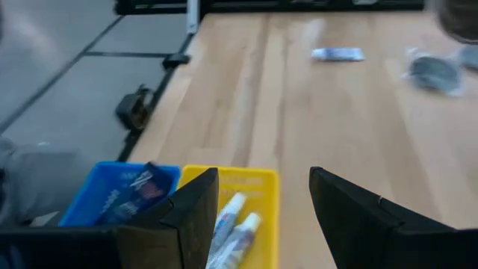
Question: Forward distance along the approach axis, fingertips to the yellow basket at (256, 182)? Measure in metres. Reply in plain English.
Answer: Along the tool axis, the yellow basket sits beyond the tool tip by 0.151 m.

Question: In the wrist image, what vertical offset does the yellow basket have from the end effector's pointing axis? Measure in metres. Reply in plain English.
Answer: Relative to where the jaws point in the wrist view, the yellow basket is 0.095 m down.

